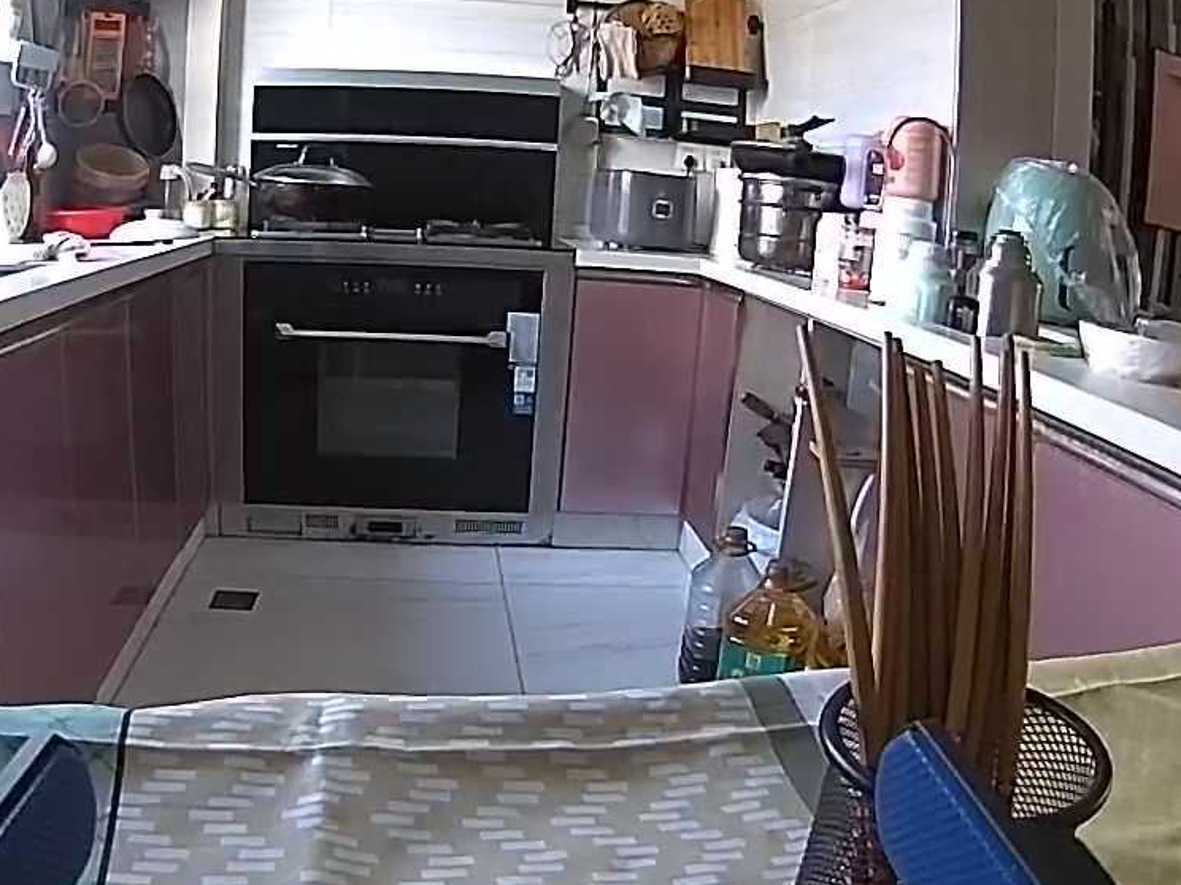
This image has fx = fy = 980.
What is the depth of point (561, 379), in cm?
246.6
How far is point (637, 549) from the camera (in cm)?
262.6
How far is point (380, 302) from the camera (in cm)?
239.5
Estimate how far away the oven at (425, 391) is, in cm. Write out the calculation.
Physical size ≈ 88.8 cm
Opposite edges: (215, 382), (564, 397)
Size in pixels = √((564 - 215)² + (397 - 382)²) = 349 px
Distance from the camera = focal length × physical size / size in pixels = 980 × 88.8 / 349 = 249.4 cm
